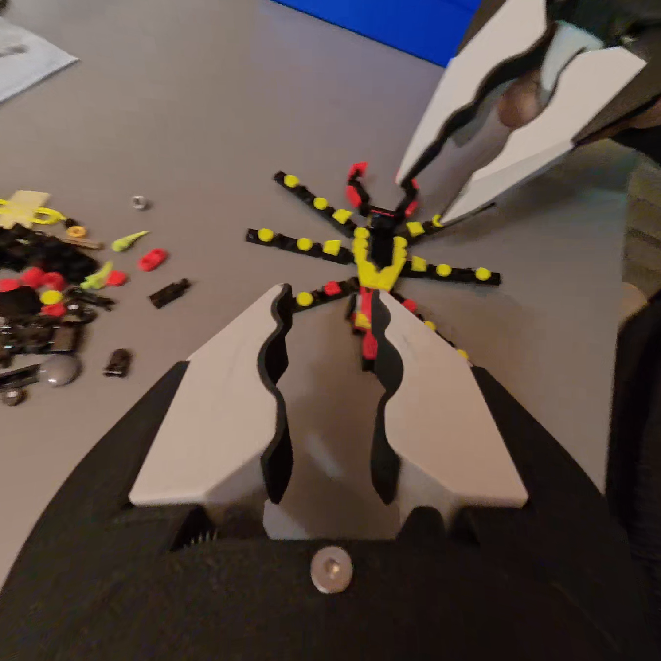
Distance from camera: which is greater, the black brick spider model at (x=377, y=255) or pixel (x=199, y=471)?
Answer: black brick spider model at (x=377, y=255)
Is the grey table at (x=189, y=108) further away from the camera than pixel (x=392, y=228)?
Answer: yes
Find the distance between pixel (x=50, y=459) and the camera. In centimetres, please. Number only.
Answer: 15.6
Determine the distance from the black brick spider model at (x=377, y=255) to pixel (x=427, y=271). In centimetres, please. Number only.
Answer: 3.9
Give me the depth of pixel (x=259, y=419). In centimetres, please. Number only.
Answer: 7.8
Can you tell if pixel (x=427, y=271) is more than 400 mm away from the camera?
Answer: no
